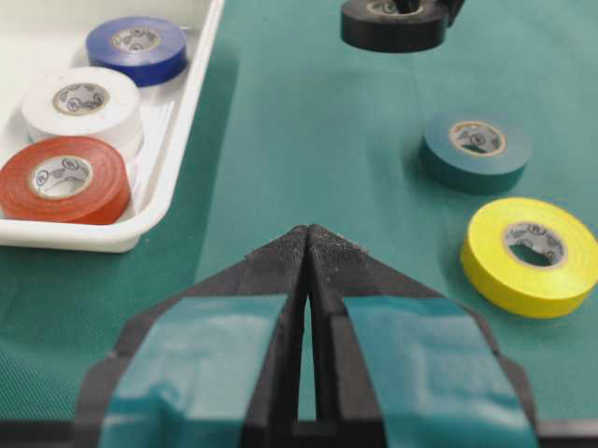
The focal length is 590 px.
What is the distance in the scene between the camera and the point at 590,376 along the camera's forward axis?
0.25m

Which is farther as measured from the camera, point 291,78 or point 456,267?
point 291,78

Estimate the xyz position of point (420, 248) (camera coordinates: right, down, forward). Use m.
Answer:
(0.067, 0.015, 0.300)

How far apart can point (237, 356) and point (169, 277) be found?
21.1cm

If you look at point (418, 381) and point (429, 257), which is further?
point (429, 257)

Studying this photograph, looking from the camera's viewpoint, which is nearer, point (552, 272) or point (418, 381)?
point (418, 381)

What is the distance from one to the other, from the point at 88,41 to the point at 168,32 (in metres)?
0.05

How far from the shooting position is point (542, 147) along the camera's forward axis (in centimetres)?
36.5

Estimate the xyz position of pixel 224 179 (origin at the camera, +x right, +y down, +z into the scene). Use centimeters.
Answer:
(-3.5, -2.2, 33.1)

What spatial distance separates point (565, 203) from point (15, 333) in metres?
0.29

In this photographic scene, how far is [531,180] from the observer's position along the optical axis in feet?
1.12

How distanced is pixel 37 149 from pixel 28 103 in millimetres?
43

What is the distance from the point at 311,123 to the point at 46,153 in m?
0.16

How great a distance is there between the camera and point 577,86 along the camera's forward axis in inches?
16.46

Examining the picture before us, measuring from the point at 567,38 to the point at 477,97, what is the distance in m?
0.13

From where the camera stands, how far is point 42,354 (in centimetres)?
24.8

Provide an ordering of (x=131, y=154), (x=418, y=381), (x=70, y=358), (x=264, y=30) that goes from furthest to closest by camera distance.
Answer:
(x=264, y=30)
(x=131, y=154)
(x=70, y=358)
(x=418, y=381)

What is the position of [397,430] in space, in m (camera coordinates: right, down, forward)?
(0.012, 0.023, 0.064)

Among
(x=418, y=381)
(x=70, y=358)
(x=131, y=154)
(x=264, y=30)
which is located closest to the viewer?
(x=418, y=381)

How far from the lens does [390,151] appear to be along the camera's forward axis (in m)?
0.35

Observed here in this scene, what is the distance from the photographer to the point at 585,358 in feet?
0.85

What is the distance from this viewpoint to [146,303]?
0.27 metres

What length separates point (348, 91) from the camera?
1.309ft
